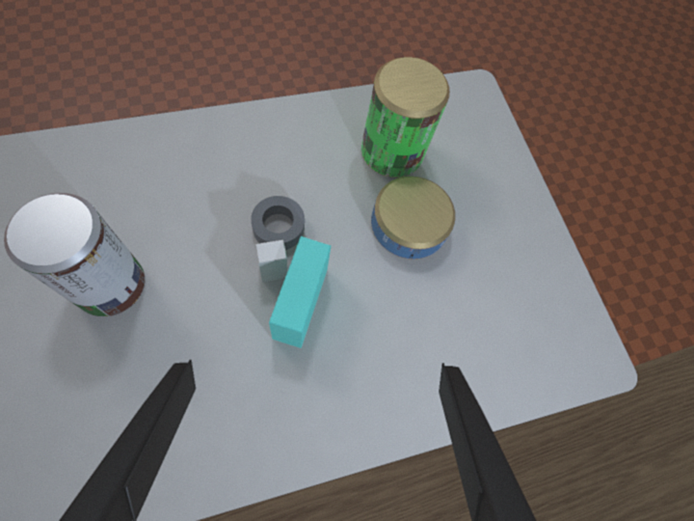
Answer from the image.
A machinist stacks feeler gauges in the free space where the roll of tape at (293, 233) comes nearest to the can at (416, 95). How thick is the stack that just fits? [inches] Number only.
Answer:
3.9
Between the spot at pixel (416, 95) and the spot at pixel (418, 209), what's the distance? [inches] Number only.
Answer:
4.4
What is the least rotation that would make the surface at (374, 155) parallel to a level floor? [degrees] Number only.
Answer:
90
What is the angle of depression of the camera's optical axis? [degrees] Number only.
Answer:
67
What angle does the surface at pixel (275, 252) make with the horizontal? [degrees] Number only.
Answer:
0
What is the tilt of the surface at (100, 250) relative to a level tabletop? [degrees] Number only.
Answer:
90
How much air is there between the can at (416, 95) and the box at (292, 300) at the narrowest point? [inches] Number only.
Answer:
5.1
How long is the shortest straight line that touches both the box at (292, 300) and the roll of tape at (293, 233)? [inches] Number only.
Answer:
0.7
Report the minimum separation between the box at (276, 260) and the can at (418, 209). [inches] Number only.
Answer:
3.9
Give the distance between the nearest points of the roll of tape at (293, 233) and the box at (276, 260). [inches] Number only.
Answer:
0.4
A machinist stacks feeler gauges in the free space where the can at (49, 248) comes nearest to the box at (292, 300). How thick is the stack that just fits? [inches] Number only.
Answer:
5.2
